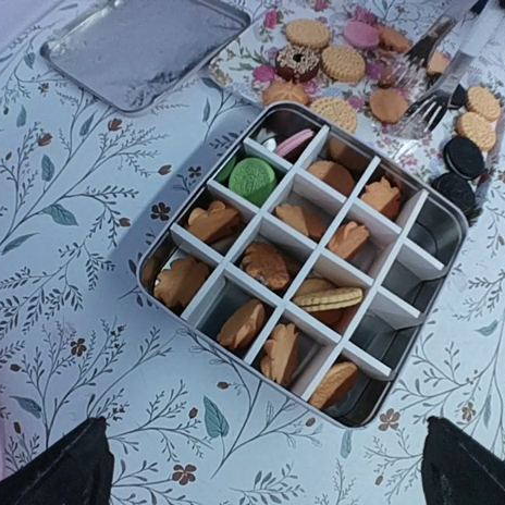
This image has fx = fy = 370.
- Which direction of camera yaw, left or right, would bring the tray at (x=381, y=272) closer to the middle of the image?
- Right.
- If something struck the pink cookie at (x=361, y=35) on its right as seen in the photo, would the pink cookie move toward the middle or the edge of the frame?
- The middle.
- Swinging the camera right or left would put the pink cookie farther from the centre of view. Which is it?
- Left.
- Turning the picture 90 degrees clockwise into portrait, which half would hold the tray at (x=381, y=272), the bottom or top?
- Bottom.
